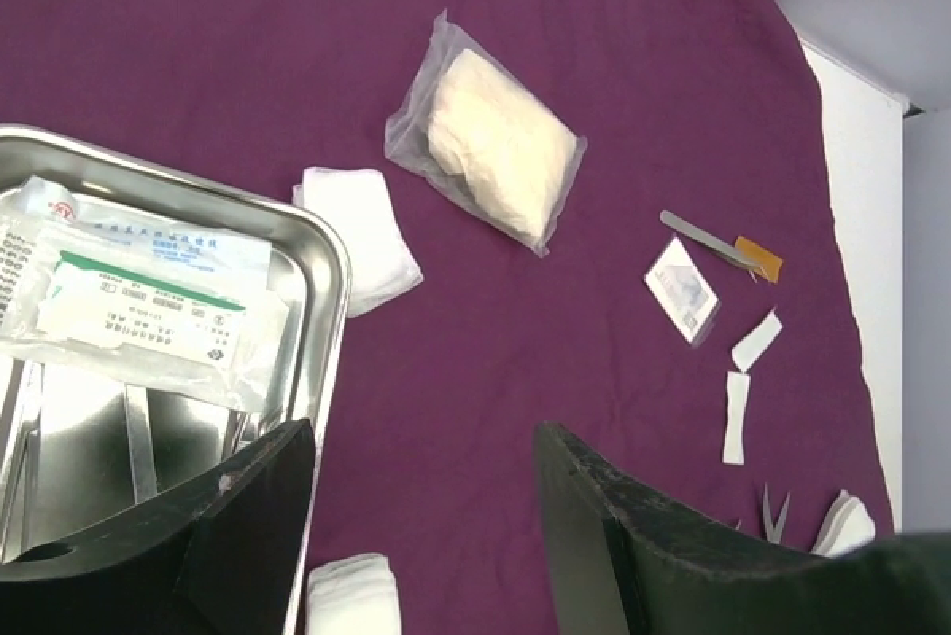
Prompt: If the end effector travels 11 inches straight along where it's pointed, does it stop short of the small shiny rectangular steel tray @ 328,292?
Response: no

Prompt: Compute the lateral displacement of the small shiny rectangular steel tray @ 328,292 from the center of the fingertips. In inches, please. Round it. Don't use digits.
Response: two inches left

